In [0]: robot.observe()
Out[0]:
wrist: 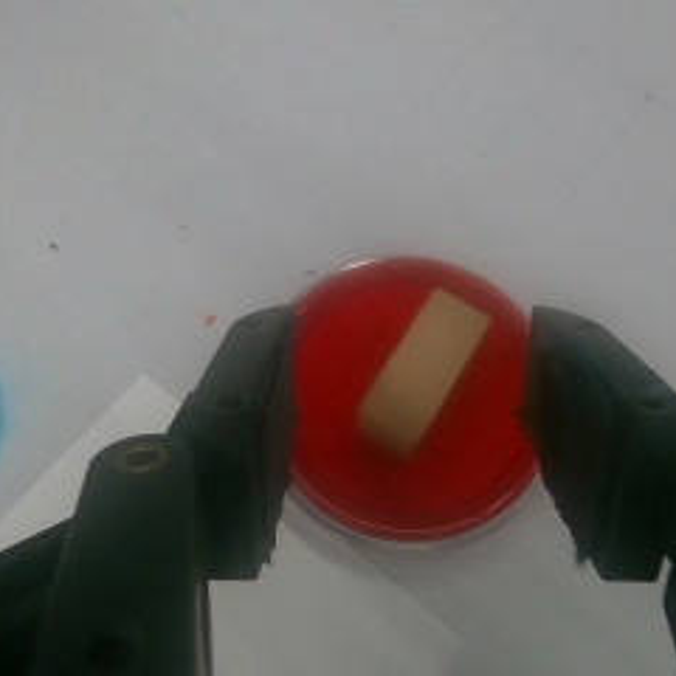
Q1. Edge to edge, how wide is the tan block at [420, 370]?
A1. 15 mm

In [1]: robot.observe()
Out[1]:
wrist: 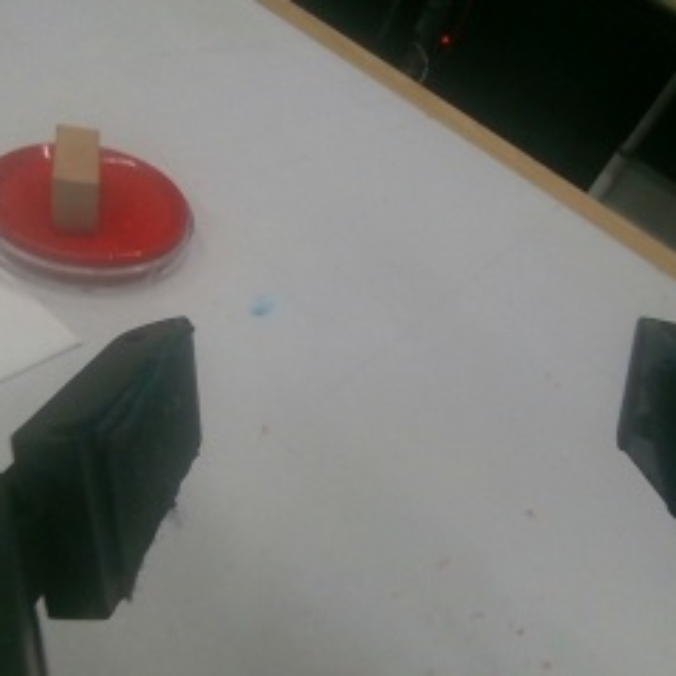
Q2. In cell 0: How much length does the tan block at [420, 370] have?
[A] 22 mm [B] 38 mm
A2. [B] 38 mm

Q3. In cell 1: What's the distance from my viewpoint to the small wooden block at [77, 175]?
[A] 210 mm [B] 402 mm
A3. [A] 210 mm

